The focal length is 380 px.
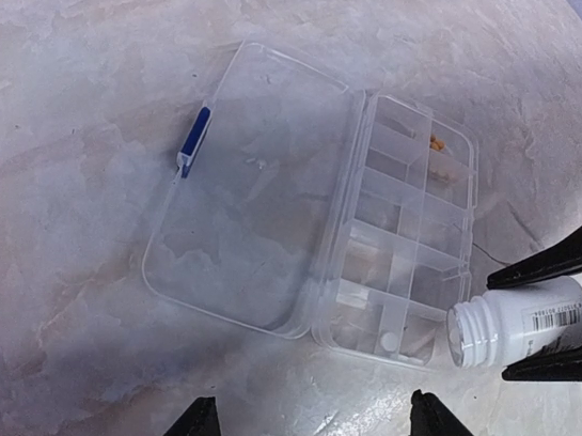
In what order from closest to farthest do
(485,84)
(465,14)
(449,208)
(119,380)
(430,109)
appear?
(119,380) < (449,208) < (430,109) < (485,84) < (465,14)

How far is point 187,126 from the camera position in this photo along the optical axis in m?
0.16

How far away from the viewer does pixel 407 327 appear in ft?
0.53

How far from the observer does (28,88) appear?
0.483 feet

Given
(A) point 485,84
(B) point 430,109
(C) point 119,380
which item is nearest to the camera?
(C) point 119,380

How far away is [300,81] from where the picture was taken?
18.9 centimetres

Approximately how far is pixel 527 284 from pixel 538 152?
0.16 m

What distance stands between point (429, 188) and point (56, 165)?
182 millimetres

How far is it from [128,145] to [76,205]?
1.36 inches

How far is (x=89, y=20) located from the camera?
0.550ft

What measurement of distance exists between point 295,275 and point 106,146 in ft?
0.33

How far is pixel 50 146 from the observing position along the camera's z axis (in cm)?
14.3

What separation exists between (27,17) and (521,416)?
35.9 cm

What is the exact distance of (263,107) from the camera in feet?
0.58

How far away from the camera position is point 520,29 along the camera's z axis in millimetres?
294

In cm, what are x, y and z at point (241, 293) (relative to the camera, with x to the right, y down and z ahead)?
(-2.0, 3.0, 14.7)

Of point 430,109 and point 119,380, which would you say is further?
point 430,109

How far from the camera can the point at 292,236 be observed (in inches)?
6.32

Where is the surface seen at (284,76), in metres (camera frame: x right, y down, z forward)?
(-0.004, -0.073, 0.187)

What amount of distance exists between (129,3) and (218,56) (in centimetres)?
6.7

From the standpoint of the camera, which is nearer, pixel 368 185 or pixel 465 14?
pixel 368 185

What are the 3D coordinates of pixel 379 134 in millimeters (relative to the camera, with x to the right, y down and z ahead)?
(46, -44, 192)

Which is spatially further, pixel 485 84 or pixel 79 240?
pixel 485 84
